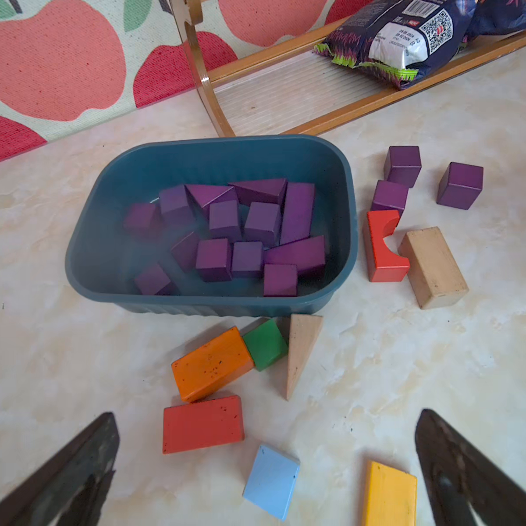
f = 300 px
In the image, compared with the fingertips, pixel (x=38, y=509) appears lower.
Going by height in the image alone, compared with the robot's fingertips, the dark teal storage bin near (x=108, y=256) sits higher.
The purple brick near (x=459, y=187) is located 28.5 cm from the end effector's fingertips.
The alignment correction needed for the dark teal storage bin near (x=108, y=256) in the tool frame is 15.4 cm to the left and 4.5 cm down.
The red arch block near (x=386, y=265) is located 19.3 cm from the end effector's fingertips.
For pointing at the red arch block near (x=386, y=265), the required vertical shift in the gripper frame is down.
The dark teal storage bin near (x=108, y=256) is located 25.7 cm from the end effector's fingertips.
